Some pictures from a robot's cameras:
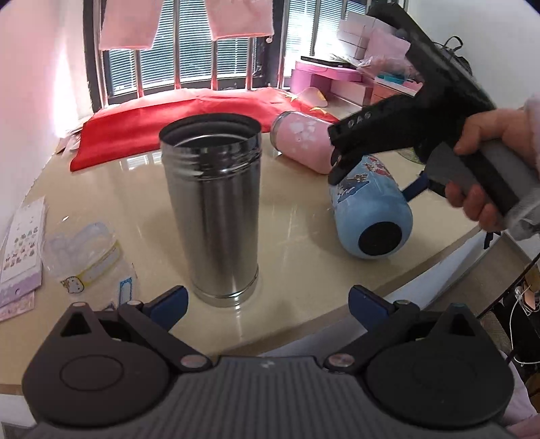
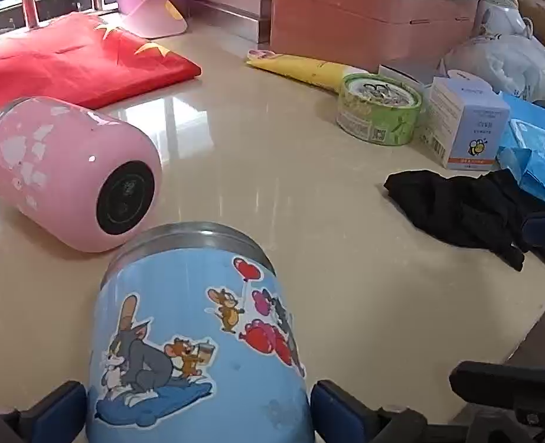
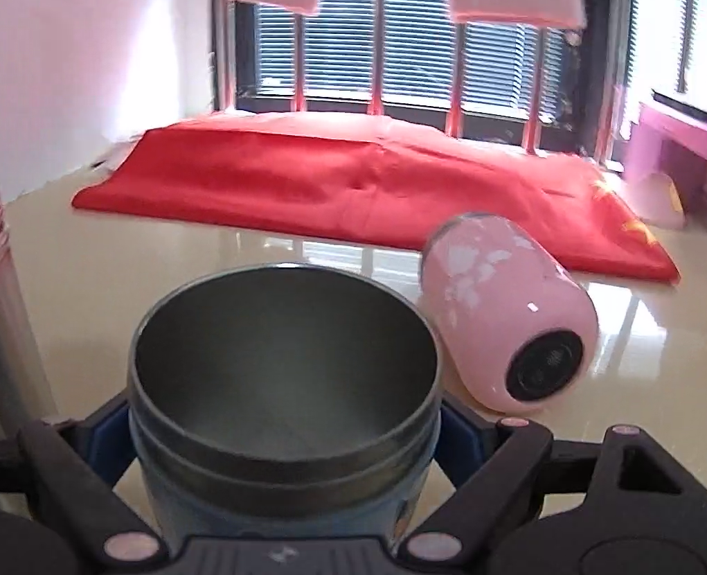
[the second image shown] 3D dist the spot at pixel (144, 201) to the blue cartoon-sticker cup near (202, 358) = 158 millimetres
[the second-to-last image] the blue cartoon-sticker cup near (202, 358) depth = 123 millimetres
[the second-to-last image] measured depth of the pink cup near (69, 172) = 217 millimetres
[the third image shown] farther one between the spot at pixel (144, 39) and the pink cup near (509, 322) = the spot at pixel (144, 39)
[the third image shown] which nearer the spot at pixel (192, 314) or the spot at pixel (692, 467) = the spot at pixel (192, 314)
